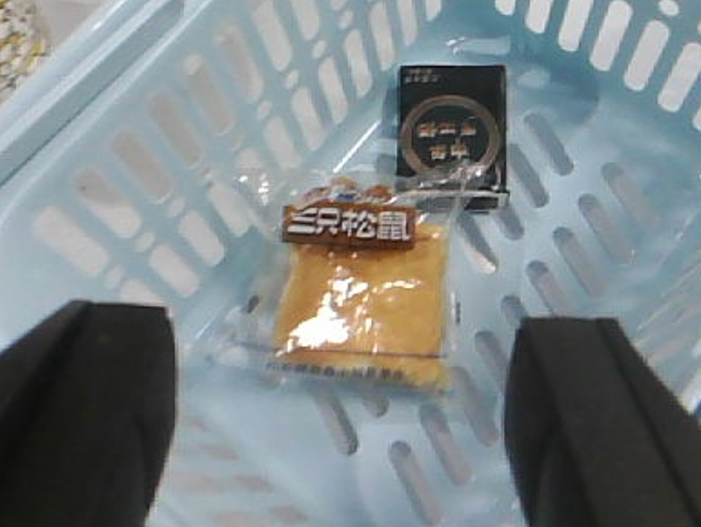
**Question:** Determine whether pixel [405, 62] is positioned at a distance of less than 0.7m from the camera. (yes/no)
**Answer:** yes

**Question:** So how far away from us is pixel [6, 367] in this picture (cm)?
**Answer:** 9.5cm

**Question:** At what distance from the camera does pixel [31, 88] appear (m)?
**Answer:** 0.280m

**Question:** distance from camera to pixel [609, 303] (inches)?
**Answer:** 16.7in

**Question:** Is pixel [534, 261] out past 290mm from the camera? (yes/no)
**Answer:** yes

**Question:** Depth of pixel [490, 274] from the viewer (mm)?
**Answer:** 435mm

